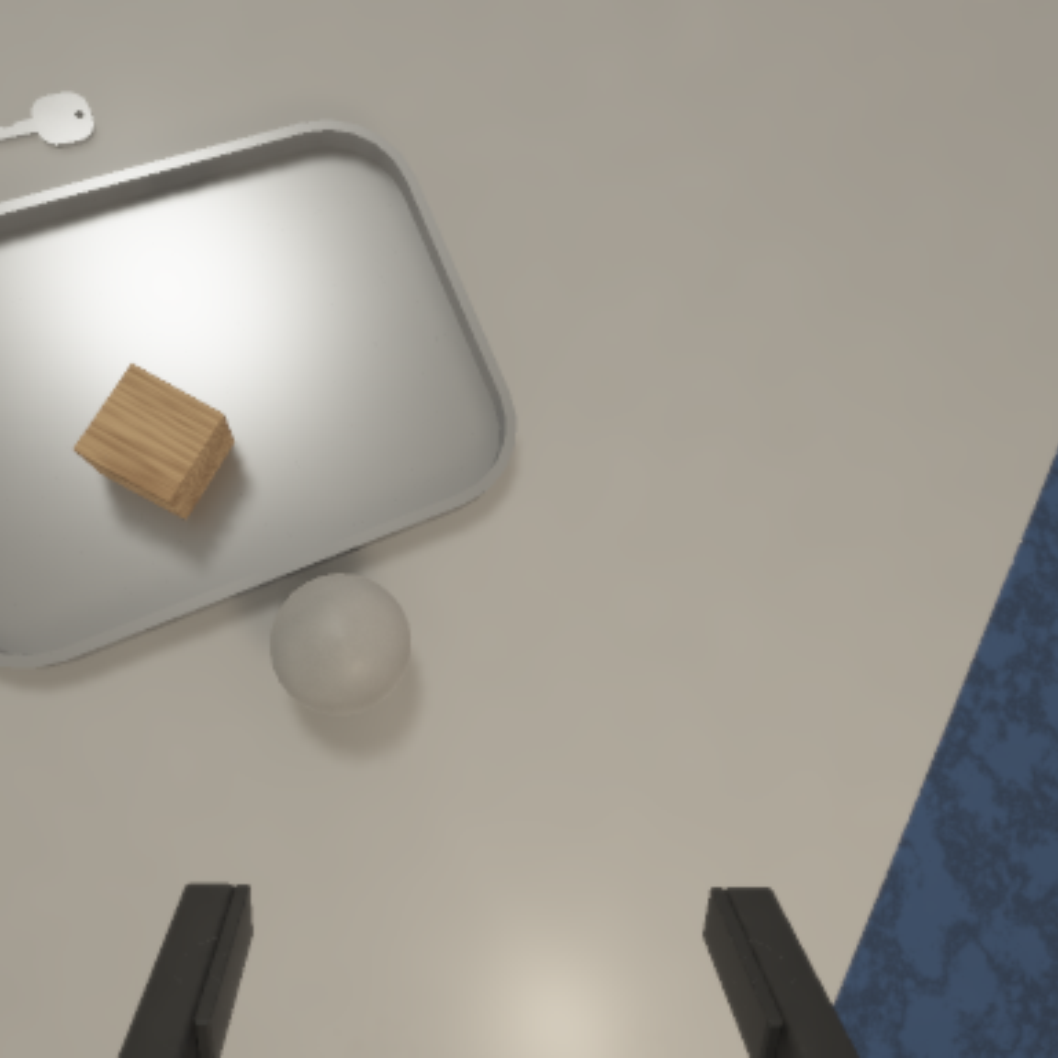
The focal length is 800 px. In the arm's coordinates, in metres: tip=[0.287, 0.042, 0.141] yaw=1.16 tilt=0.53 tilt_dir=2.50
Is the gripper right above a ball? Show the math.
Ball: at (340, 643)
Where the gripper would land: (386, 765)
Error right in the image ≈ -0.022 m
Error up in the image ≈ 0.049 m
Image right, in the arm's axes = (cos(yaw), sin(yaw)) = (cos(1.16), sin(1.16)) = (0.399, 0.917)
Image up, in the arm's axes = (-sin(yaw), cos(yaw)) = (-0.917, 0.399)
Move = error right × image right + error up × image up = -0.022 × (0.399, 0.917) + 0.049 × (-0.917, 0.399) = (-0.054, -0.001) m
Target = tip + move = (0.287, 0.042) + (-0.054, -0.001) = (0.233, 0.041) m
Distance to move = √((-0.054)² + (-0.001)²) = 0.054 m
Lined up (within 0.02 m)? 0.054 ≥ 0.02, so no
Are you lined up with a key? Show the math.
Key: at (45, 122)
Where the gripper would land: (386, 765)
Error right in the image ≈ -0.160 m
Error up in the image ≈ 0.275 m
Image right, in the arm's axes = (cos(yaw), sin(yaw)) = (cos(1.16), sin(1.16)) = (0.399, 0.917)
Image up, in the arm's axes = (-sin(yaw), cos(yaw)) = (-0.917, 0.399)
Move = error right × image right + error up × image up = -0.160 × (0.399, 0.917) + 0.275 × (-0.917, 0.399) = (-0.316, -0.037) m
Target = tip + move = (0.287, 0.042) + (-0.316, -0.037) = (-0.029, 0.005) m
Distance to move = √((-0.316)² + (-0.037)²) = 0.318 m
Lined up (within 0.02 m)? 0.318 ≥ 0.02, so no
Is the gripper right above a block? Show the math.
Block: at (158, 442)
Where the gripper would land: (386, 765)
Error right in the image ≈ -0.093 m
Error up in the image ≈ 0.122 m
Image right, in the arm's axes = (cos(yaw), sin(yaw)) = (cos(1.16), sin(1.16)) = (0.399, 0.917)
Image up, in the arm's axes = (-sin(yaw), cos(yaw)) = (-0.917, 0.399)
Move = error right × image right + error up × image up = -0.093 × (0.399, 0.917) + 0.122 × (-0.917, 0.399) = (-0.149, -0.037) m
Target = tip + move = (0.287, 0.042) + (-0.149, -0.037) = (0.138, 0.005) m
Distance to move = √((-0.149)² + (-0.037)²) = 0.154 m
Lined up (within 0.02 m)? 0.154 ≥ 0.02, so no
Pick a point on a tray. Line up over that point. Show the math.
Tray: at (208, 298)
Where the gripper would land: (386, 765)
Error right in the image ≈ -0.086 m
Error up in the image ≈ 0.199 m
Image right, in the arm's axes = (cos(yaw), sin(yaw)) = (cos(1.16), sin(1.16)) = (0.399, 0.917)
Image up, in the arm's axes = (-sin(yaw), cos(yaw)) = (-0.917, 0.399)
Move = error right × image right + error up × image up = -0.086 × (0.399, 0.917) + 0.199 × (-0.917, 0.399) = (-0.217, 0.001) m
Target = tip + move = (0.287, 0.042) + (-0.217, 0.001) = (0.070, 0.043) m
Distance to move = √((-0.217)² + 0.001²) = 0.217 m
Lined up to begin with (within 0.02 m)? 0.217 ≥ 0.02, so no
